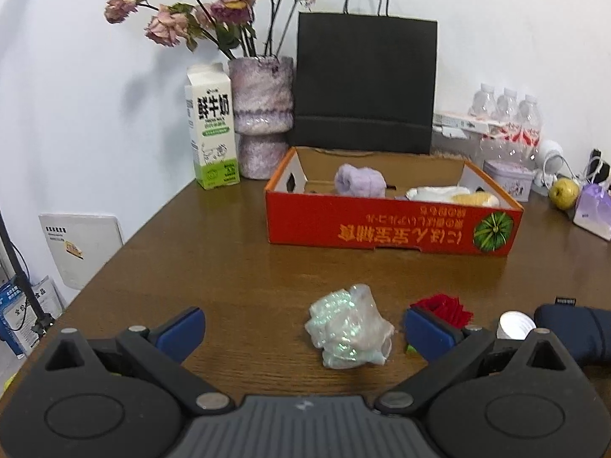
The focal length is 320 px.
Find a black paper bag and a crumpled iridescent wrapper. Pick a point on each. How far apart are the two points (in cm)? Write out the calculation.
Black paper bag: pixel (366, 81), depth ≈ 50.7 cm
Crumpled iridescent wrapper: pixel (349, 339), depth ≈ 21.9 cm
Gap across the image ≈ 35.4 cm
Depth gap = 50.7 - 21.9 = 28.8 cm
Straight-line distance = sqrt(gap across the image^2 + depth gap^2) = sqrt(35.4^2 + 28.8^2) = 45.6 cm
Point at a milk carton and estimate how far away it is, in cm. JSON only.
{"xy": [212, 131], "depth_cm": 53.0}
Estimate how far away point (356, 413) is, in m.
0.056
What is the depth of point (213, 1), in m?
0.536
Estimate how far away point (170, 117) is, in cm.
67.8
